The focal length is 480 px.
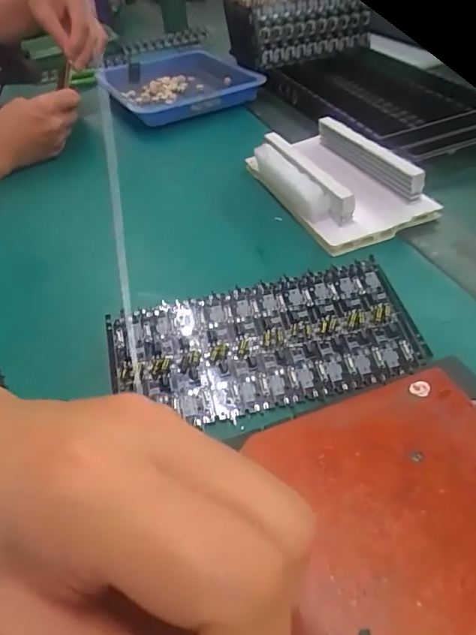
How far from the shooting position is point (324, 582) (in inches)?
5.84

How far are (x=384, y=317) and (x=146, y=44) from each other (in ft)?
2.697

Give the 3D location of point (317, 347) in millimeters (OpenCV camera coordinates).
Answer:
(44, 16, 261)

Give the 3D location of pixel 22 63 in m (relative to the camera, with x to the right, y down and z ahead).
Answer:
(-0.309, -0.365, 0.684)

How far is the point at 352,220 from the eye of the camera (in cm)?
34.6

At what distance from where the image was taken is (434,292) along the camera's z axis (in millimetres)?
292

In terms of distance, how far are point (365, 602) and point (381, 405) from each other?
0.251ft

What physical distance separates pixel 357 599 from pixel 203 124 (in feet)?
1.722

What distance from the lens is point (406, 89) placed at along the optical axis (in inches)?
19.43

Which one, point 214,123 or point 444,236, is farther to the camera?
point 214,123

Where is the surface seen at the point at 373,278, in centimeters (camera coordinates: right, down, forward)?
(8.0, -2.3, 28.1)

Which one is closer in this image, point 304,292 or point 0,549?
point 0,549

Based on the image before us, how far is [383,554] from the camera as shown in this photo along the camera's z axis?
0.504 ft

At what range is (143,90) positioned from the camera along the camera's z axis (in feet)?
2.100

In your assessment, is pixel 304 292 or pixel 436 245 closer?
pixel 304 292

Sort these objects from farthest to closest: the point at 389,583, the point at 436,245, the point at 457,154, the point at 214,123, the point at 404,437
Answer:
1. the point at 214,123
2. the point at 457,154
3. the point at 436,245
4. the point at 404,437
5. the point at 389,583

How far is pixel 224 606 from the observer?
82mm

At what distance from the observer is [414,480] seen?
0.171 m

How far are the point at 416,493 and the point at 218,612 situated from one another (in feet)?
0.355

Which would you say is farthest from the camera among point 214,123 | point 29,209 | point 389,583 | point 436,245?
point 214,123

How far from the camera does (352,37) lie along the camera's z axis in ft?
2.004

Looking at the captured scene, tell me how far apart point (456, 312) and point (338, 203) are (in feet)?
0.377

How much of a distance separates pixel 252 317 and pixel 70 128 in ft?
1.350
